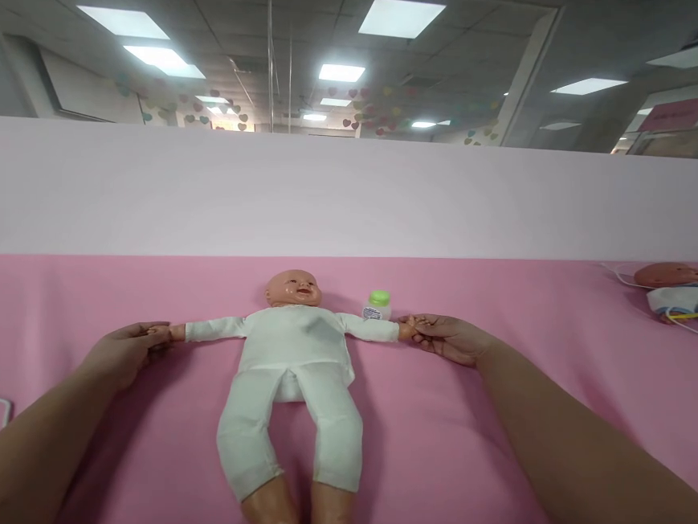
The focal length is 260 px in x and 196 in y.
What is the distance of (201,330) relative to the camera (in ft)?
1.385

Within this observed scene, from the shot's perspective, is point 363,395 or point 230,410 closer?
point 230,410

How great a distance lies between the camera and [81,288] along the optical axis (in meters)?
0.550

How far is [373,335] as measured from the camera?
1.533ft

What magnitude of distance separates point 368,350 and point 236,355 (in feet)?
0.761

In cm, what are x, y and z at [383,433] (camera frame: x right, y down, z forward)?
(4.0, 28.6, 33.9)

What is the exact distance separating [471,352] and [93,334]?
0.687 meters

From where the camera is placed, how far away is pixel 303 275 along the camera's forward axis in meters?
0.522

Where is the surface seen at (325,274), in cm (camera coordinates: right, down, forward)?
(-7.1, 4.5, 73.7)

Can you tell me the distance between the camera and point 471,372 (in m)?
0.455

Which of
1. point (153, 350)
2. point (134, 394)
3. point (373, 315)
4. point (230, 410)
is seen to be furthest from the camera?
point (373, 315)

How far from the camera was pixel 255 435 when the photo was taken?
0.894ft

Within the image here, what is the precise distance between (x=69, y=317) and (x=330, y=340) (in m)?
0.564

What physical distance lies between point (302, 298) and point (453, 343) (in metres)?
0.273

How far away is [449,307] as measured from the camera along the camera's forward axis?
656mm

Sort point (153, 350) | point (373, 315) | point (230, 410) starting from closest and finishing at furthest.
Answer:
1. point (230, 410)
2. point (153, 350)
3. point (373, 315)

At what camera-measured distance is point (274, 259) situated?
76.7cm

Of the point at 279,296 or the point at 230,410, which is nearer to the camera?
the point at 230,410

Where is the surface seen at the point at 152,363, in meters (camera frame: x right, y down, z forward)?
(-0.312, 0.214, 0.372)

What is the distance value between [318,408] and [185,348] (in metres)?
0.269

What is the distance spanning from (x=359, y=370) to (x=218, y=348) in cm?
24.7

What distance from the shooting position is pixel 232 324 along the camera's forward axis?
45.5 centimetres

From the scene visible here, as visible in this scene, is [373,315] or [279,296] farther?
[373,315]
